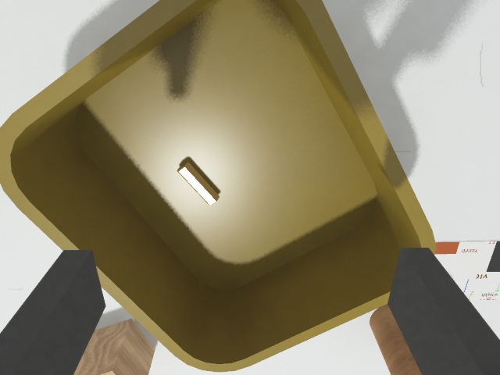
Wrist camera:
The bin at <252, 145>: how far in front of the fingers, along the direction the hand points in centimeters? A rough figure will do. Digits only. 11
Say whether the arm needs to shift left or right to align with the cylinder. right
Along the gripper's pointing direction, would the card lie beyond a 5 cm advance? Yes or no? yes
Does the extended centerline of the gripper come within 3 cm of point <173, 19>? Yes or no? no
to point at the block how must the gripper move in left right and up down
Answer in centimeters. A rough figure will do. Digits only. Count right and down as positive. -9, +13
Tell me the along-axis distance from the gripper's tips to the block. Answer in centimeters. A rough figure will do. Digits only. 8
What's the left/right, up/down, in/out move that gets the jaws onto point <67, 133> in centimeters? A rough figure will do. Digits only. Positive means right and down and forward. -10, -2, +10
